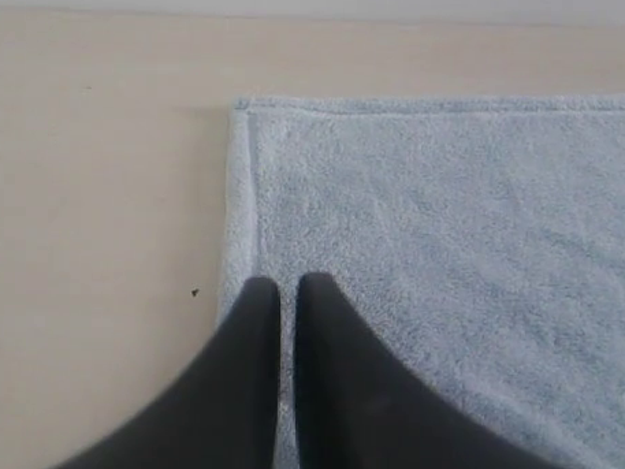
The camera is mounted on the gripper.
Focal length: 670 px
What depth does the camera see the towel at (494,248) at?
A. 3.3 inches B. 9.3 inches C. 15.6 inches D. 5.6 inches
C
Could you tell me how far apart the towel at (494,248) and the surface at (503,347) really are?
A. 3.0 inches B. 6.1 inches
A
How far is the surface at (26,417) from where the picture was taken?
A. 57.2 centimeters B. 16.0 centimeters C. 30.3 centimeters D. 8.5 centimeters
C
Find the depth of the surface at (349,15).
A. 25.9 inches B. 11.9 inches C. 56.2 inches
A
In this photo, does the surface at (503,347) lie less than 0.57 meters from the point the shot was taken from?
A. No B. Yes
B
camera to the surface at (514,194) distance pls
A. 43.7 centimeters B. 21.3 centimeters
A
